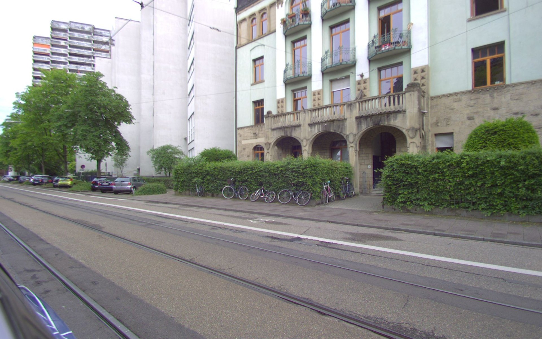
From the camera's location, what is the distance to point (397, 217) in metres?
9.09

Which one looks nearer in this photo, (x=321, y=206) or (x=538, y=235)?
(x=538, y=235)

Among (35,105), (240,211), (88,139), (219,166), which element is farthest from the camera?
(35,105)

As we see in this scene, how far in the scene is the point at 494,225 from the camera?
751cm

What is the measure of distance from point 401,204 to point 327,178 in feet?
12.0

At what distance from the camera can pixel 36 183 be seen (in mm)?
41184

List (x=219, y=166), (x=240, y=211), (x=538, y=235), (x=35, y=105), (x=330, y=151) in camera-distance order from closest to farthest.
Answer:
(x=538, y=235)
(x=240, y=211)
(x=219, y=166)
(x=330, y=151)
(x=35, y=105)

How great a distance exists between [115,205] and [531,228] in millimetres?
16468

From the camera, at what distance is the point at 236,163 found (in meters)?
16.3

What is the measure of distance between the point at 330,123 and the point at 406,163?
6.73 m

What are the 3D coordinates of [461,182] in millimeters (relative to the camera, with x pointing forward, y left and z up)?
(8966, -6210, -446)

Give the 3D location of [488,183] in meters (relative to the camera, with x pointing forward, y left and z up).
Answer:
(8.43, -6.64, -0.44)

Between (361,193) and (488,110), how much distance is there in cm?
711

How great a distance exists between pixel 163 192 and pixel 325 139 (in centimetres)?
1386

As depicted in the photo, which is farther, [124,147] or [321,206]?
[124,147]

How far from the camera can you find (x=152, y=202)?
16566 mm

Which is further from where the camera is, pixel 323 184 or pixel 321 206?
pixel 323 184

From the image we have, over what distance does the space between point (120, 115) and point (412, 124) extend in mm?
27431

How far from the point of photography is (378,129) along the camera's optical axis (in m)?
16.0

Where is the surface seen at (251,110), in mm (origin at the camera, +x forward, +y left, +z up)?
(23483, 1289, 4684)

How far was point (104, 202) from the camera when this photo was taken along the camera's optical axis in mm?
16829

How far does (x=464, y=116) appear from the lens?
13.8 meters

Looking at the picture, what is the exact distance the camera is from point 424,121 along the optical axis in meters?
14.4
